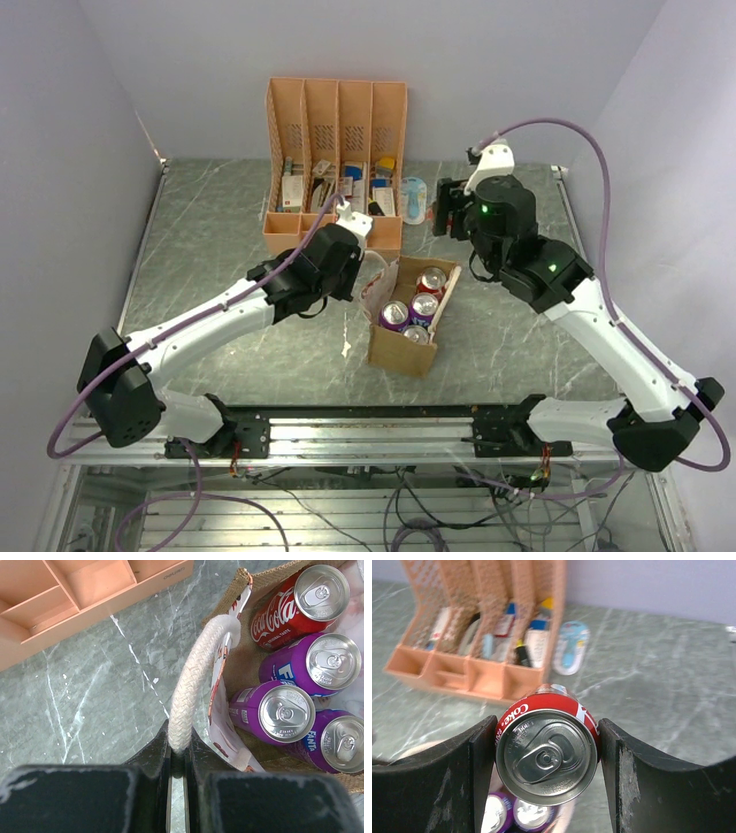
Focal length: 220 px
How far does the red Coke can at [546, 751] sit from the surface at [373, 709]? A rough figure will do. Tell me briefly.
roughly 59 cm
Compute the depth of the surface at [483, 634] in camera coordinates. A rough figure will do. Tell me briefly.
Close to 52 cm.
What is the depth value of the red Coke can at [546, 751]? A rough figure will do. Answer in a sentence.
I'd estimate 12 cm.
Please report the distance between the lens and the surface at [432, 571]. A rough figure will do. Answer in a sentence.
It's 53 cm away.
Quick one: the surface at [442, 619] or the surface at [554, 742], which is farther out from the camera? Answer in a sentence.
The surface at [442, 619] is the farther one.
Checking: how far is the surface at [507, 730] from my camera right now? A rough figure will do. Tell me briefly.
Maybe 12 cm.
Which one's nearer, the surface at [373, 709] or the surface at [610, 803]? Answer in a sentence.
That's the surface at [610, 803].
